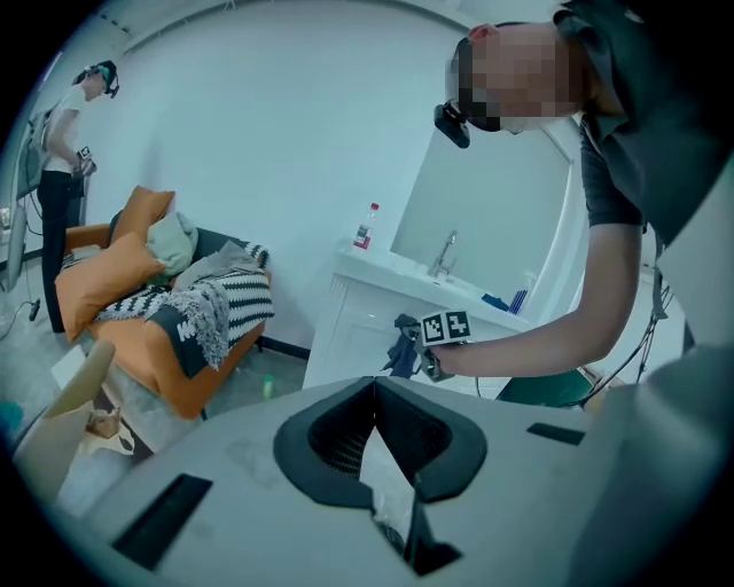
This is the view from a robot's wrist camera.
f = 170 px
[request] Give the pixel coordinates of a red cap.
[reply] (374,206)
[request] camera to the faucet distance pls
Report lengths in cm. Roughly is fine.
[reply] 85
